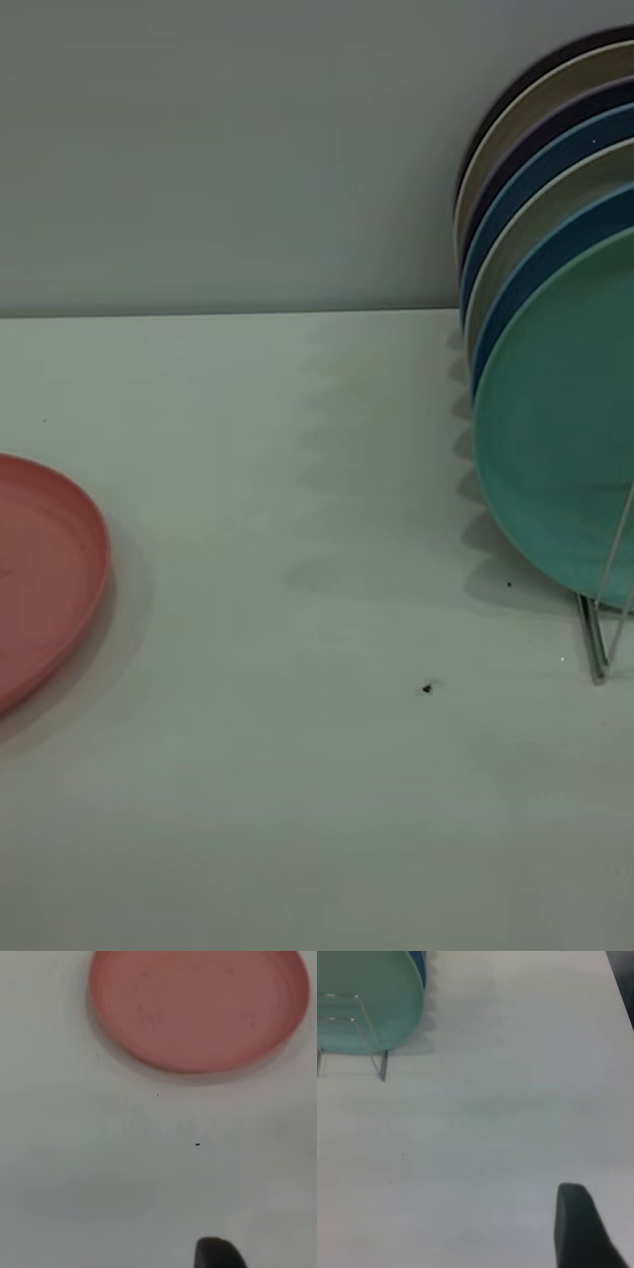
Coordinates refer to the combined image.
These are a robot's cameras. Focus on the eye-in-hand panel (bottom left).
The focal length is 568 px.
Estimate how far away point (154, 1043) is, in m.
0.514
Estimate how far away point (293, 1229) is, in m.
0.439
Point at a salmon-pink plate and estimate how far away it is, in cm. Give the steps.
Location: (198, 995)
Edge pixels: (90, 996), (309, 996)
Apparent span = 309 - 90 = 219 px
Actual span: about 19.8 cm
Distance from the camera = focal length * actual span / apparent span = 568 * 19.8 / 219 = 51.4 cm
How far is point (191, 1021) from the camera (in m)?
0.524
